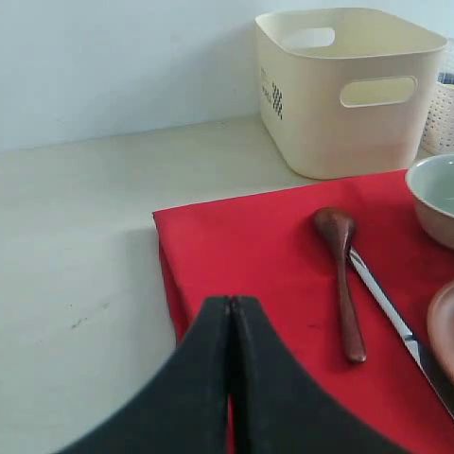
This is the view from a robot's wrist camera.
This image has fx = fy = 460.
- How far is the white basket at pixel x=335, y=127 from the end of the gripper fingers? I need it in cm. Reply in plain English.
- Distance from the fingertips to the white basket at pixel x=335, y=127: 40.4 centimetres.
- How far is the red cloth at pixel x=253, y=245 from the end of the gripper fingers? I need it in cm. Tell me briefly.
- Distance from the fingertips to the red cloth: 30.9 centimetres.
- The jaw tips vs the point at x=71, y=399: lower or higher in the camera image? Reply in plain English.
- The jaw tips are higher in the camera image.
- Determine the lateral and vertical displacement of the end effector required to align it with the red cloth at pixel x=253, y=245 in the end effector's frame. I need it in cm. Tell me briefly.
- Move 2.0 centimetres to the right and 11.2 centimetres down.
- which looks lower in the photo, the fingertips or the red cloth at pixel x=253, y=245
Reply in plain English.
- The fingertips are lower in the photo.
